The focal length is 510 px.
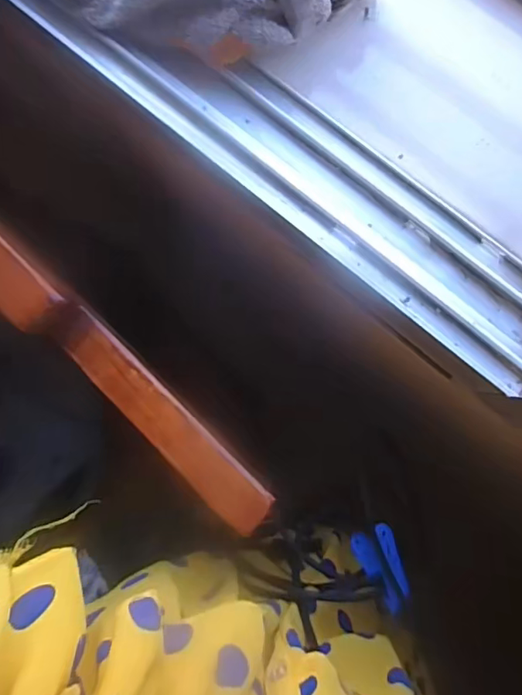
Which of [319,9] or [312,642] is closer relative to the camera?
[319,9]

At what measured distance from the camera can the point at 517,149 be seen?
492mm

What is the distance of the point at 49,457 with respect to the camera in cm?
73.8

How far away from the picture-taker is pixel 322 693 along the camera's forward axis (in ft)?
0.977

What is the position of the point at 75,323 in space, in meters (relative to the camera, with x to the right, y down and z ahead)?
(-0.120, -0.018, 0.336)

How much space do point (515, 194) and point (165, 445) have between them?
455mm

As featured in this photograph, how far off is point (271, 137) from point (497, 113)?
288 millimetres

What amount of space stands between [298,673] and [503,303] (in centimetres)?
24.4

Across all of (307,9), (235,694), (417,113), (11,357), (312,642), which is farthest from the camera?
(11,357)

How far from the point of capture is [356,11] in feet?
1.082

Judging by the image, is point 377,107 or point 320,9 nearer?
point 320,9

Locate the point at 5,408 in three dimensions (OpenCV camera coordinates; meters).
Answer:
(-0.311, 0.071, 0.645)

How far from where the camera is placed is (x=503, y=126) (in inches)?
19.01

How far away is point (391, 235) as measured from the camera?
0.312 m

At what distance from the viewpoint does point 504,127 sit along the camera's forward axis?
48.2 cm

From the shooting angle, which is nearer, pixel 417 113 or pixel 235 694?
pixel 235 694

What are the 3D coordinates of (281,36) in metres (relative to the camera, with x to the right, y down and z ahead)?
(0.012, -0.184, 0.284)

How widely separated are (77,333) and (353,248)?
18.5 cm

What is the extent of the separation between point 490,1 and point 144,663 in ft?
1.560

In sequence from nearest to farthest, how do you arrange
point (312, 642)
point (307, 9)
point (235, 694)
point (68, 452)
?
1. point (235, 694)
2. point (307, 9)
3. point (312, 642)
4. point (68, 452)

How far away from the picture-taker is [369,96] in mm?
540

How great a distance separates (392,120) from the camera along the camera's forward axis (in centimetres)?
54.9

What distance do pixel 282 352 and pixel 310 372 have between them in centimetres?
5.3
